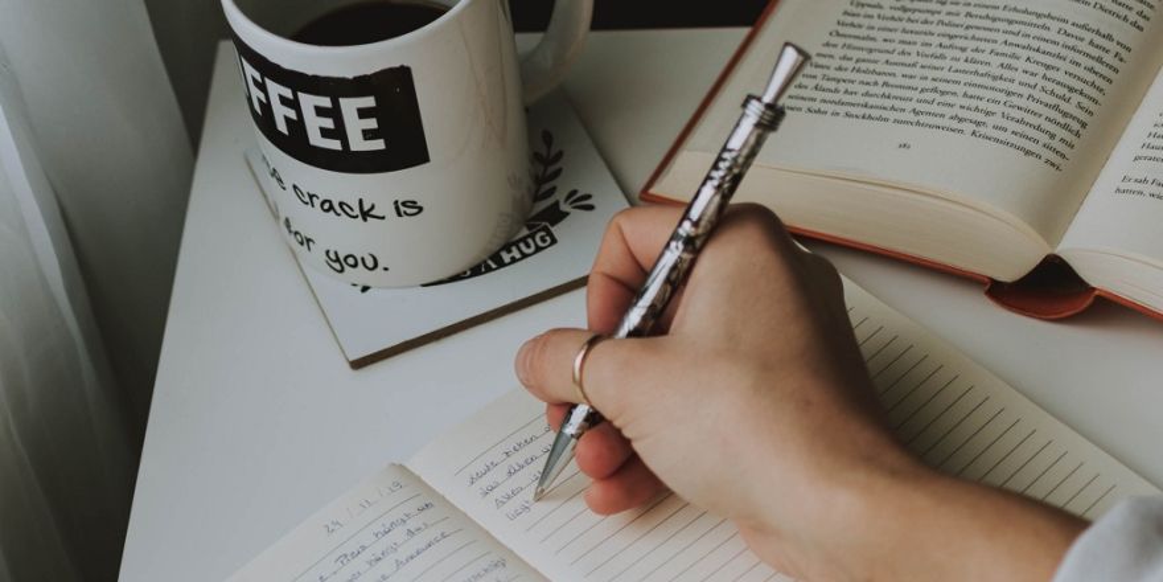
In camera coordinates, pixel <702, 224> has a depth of 44.3 cm.
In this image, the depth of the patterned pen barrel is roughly 44.5 cm.
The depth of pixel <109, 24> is 53.9 cm.
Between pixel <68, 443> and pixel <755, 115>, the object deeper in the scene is pixel <68, 443>.
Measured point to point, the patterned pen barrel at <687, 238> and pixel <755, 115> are 4.2 cm apart.
